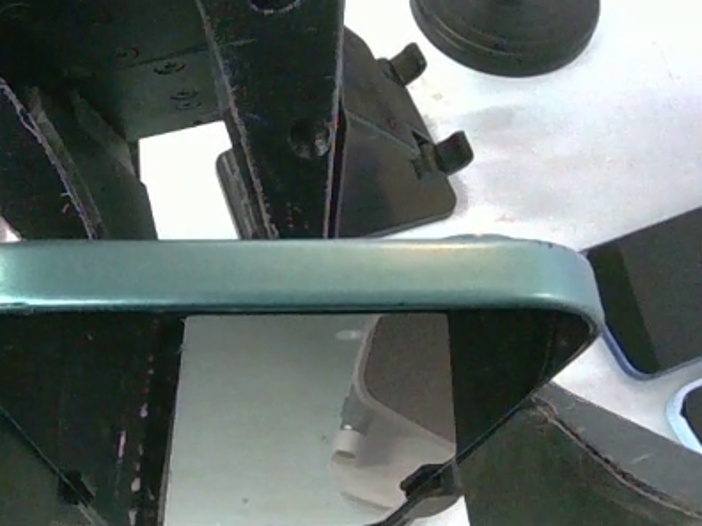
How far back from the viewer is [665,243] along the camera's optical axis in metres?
0.410

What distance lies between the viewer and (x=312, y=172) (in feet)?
0.457

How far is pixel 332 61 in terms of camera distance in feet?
0.395

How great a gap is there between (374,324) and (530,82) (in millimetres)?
400

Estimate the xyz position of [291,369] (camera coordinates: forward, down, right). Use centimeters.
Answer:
(9.2, 1.3, -0.7)

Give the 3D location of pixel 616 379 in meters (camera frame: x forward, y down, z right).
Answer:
(0.383, 0.056, 0.125)

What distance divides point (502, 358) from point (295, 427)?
34 mm

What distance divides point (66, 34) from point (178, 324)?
0.071 meters

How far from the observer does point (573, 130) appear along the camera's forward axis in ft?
1.456

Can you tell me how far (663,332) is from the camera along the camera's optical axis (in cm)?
38.8

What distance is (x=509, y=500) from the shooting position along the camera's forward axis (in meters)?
0.114

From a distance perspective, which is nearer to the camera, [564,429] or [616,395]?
[564,429]

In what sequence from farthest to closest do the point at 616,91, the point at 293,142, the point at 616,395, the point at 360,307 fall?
the point at 616,91 > the point at 616,395 > the point at 293,142 > the point at 360,307

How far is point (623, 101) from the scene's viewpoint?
45.6 cm

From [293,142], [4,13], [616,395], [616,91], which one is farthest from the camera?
[616,91]

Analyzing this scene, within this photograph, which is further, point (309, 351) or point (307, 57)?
point (307, 57)

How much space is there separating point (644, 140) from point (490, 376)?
387mm

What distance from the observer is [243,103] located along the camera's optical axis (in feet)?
0.406

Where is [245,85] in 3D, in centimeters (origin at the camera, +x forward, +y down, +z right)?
(12.1, -2.8, -1.7)

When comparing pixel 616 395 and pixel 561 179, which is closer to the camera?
pixel 616 395

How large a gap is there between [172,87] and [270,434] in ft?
0.269

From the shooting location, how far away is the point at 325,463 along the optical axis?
0.124 m
